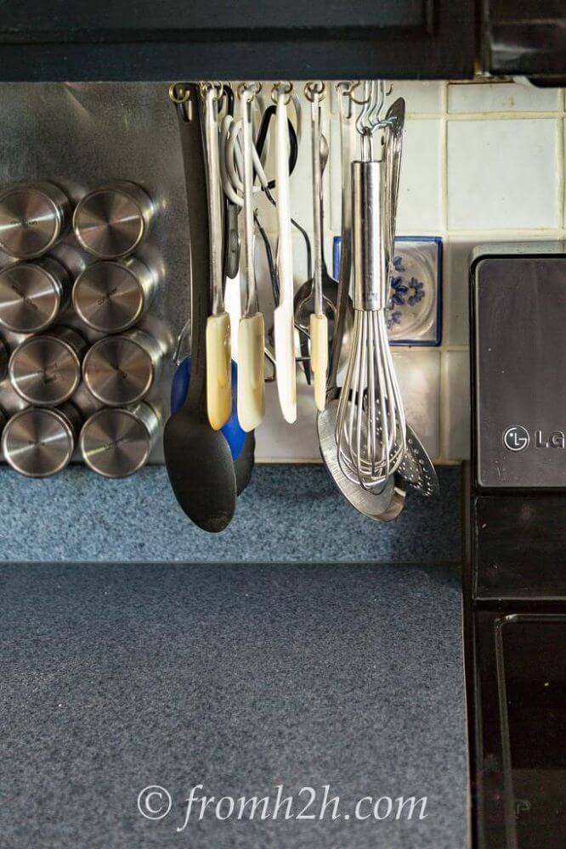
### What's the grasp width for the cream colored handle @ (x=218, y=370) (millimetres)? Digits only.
20

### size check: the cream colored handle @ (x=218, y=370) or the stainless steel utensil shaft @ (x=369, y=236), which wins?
stainless steel utensil shaft

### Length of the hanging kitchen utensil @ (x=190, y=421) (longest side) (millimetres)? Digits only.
382

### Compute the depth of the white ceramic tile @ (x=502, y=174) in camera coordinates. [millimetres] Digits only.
1235

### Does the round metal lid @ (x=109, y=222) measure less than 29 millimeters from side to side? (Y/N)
N

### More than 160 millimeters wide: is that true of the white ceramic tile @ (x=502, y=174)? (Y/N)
N

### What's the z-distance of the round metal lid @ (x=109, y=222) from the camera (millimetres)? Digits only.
1232

